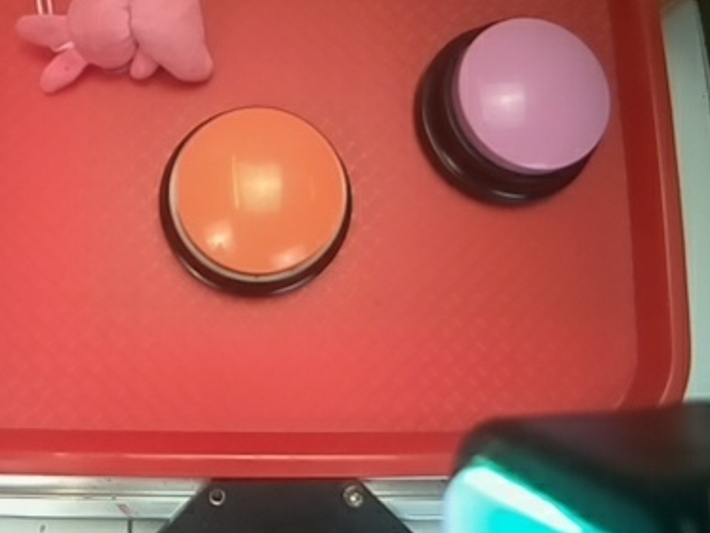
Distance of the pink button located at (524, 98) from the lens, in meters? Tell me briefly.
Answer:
The camera is 0.293 m from the pink button located at (524, 98).
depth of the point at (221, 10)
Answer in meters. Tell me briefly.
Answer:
The depth is 0.311 m.
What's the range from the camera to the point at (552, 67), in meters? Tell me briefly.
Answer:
Close to 0.299 m.
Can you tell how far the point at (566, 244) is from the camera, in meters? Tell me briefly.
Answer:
Somewhere near 0.328 m.
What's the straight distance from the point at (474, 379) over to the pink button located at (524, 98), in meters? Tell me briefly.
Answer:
I get 0.129 m.
